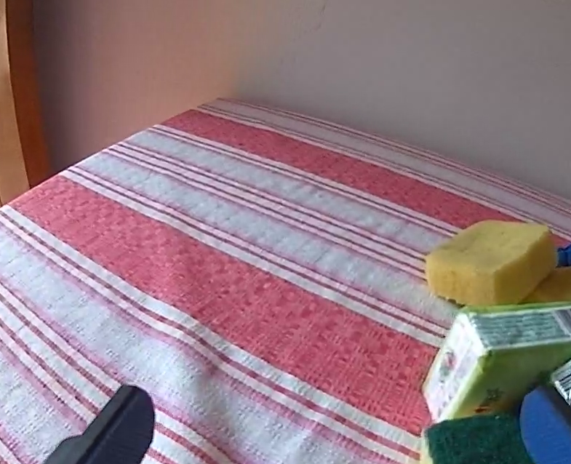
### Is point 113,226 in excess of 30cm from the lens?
no

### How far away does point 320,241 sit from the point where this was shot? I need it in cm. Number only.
25.7

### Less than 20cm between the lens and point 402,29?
no

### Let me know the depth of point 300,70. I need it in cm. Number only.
44.1

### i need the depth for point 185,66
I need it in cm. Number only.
50.2

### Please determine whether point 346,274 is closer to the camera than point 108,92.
yes

